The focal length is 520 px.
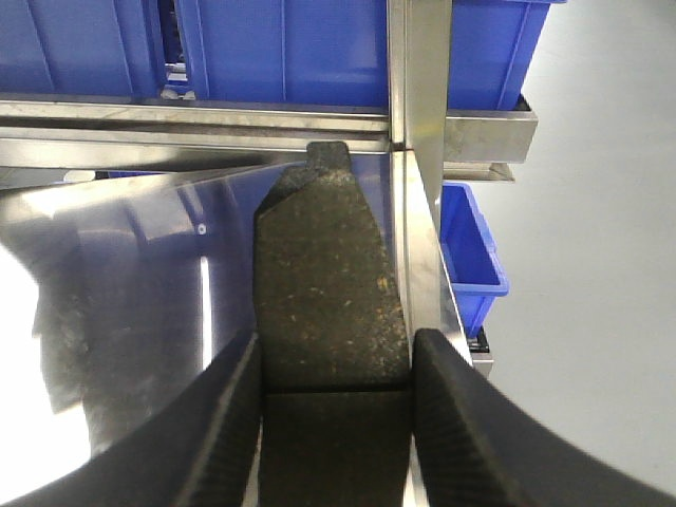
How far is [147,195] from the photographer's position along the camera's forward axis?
60.4 centimetres

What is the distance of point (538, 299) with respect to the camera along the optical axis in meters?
1.429

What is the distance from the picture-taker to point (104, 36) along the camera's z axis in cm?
63.2

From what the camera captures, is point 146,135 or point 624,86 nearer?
point 146,135

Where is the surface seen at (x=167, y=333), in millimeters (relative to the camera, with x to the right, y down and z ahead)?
(-144, 82, 447)

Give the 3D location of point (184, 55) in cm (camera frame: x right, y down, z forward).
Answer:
(-18.8, -22.6, 64.9)

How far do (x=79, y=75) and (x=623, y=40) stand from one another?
2688mm

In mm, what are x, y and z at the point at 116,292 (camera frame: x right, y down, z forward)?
(-204, 50, 488)

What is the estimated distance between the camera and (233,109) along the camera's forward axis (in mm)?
655

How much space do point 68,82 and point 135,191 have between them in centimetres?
18.7

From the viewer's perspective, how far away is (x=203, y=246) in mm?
530

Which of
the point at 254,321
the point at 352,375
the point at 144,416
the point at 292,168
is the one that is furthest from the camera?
the point at 254,321

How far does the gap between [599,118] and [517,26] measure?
1674 millimetres

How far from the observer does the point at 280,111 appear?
0.656 m

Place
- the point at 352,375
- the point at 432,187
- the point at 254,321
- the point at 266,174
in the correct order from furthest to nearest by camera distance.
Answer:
the point at 432,187, the point at 266,174, the point at 254,321, the point at 352,375

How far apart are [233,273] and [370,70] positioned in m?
0.332

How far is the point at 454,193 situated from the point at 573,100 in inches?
49.72

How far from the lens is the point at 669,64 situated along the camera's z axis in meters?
2.368

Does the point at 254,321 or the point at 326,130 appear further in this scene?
the point at 326,130

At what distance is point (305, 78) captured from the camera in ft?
2.214

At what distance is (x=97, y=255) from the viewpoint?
0.530 metres

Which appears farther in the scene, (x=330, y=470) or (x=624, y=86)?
(x=624, y=86)

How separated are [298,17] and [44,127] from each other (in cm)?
34.4
